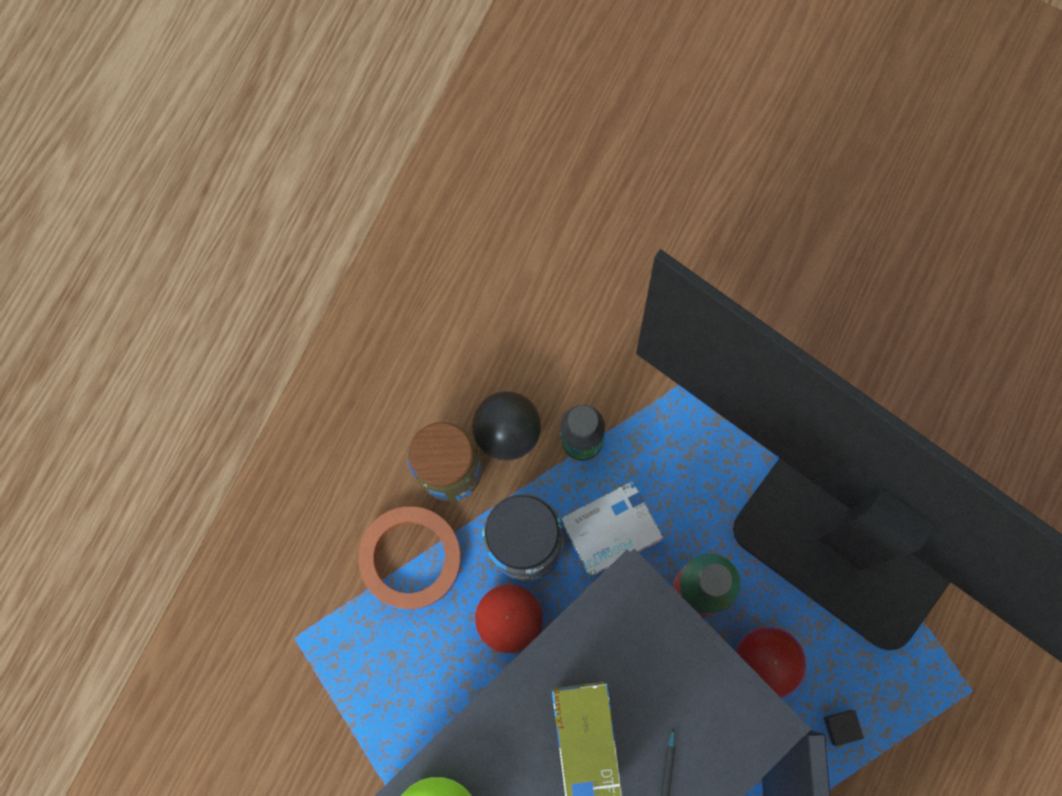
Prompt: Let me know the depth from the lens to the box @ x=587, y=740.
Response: 1.04 m

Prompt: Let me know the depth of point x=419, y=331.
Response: 1.62 m

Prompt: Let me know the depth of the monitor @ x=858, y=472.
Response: 1.31 m

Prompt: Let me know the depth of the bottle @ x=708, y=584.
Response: 1.38 m

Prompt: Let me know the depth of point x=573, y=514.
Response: 1.55 m

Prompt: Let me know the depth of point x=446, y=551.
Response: 1.55 m

